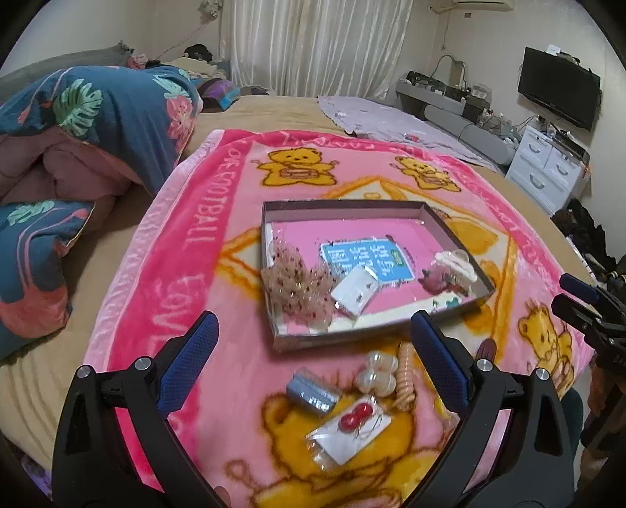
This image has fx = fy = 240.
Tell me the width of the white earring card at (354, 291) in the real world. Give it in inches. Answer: 1.7
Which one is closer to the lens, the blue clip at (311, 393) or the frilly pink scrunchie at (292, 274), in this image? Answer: blue clip
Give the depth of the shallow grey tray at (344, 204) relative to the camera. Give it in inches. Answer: 15.6
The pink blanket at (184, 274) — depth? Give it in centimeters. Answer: 29.2
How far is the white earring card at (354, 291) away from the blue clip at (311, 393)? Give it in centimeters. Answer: 13.8
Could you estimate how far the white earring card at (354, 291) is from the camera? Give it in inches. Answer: 11.0
